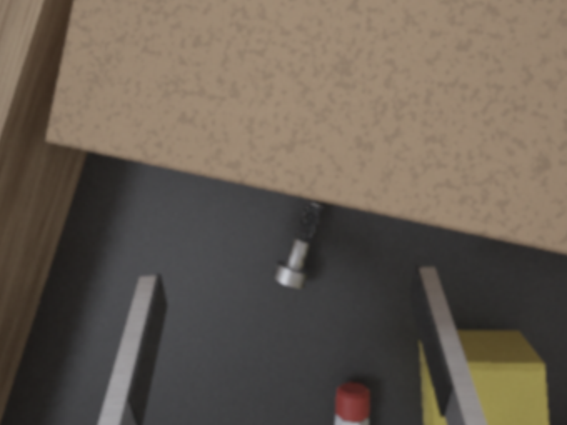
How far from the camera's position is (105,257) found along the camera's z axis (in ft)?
0.656

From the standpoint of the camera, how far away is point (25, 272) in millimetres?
191

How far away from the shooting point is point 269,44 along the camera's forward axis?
119 mm

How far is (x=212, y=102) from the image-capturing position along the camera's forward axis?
0.403ft

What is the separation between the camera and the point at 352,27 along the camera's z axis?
0.377 ft

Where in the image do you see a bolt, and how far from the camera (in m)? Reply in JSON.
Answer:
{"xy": [299, 250], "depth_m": 0.177}

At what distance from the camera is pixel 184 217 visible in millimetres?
193

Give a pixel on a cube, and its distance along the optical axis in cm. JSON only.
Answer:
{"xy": [502, 402], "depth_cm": 14.7}

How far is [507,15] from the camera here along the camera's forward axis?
0.355 feet

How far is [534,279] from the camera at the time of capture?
171mm
